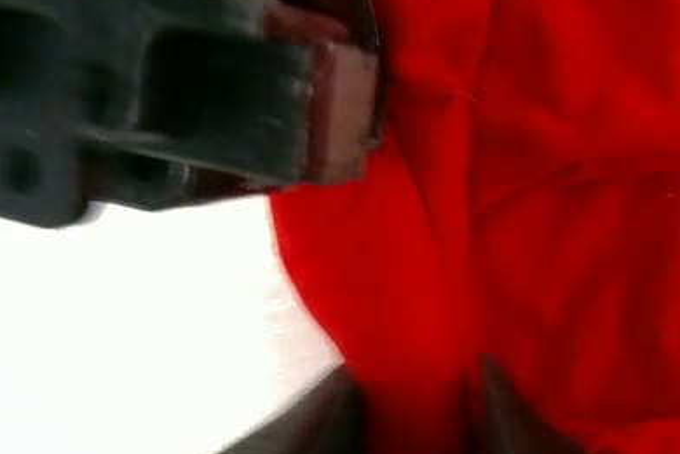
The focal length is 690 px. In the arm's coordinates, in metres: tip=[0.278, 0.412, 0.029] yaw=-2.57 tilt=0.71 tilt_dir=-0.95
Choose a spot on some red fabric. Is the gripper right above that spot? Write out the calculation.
Red fabric: pixel (677, 182)
Spot straight below the gripper: (420, 378)
Gap right in the image ~ 0.057 m
Gap up in the image ~ 0.042 m
Image right, in the arm's axes = (cos(yaw), sin(yaw)) = (cos(-2.57), sin(-2.57)) = (-0.841, -0.541)
Image up, in the arm's axes = (-sin(yaw), cos(yaw)) = (0.541, -0.841)
Move = gap right * image right + gap up * image up = 0.057 * (-0.841, -0.541) + 0.042 * (0.541, -0.841) = (-0.025, -0.066) m
New position = tip + move = (0.278, 0.412) + (-0.025, -0.066) = (0.253, 0.346) m
Distance to move = sqrt((-0.025)**2 + (-0.066)**2) = 0.071 m
Lined up (within 0.02 m)? 0.071 >= 0.02, so no
